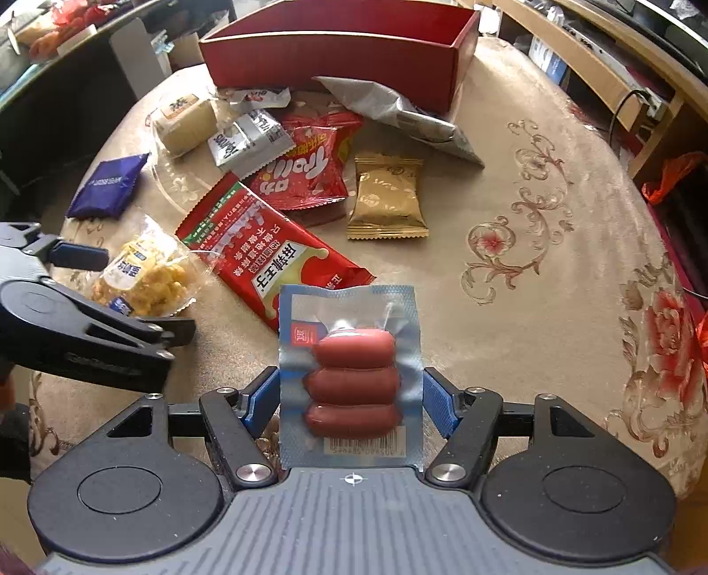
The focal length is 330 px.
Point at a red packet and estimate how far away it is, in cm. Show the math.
Pixel: (266, 250)
Endpoints: (238, 295), (299, 226)
Apparent size = √((299 - 238)² + (295 - 226)²) = 92 px
Real size ≈ 5.6 cm
Depth = focal length × real size / apparent size = 330 × 5.6 / 92 = 20.1 cm
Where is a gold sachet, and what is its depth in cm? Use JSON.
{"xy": [387, 210], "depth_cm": 20.4}
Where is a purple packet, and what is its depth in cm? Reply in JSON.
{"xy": [104, 196], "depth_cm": 23.7}
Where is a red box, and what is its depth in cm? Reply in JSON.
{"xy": [416, 48], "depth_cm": 20.2}
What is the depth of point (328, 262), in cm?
18.5
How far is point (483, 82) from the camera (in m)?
0.28
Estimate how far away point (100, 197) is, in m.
0.24
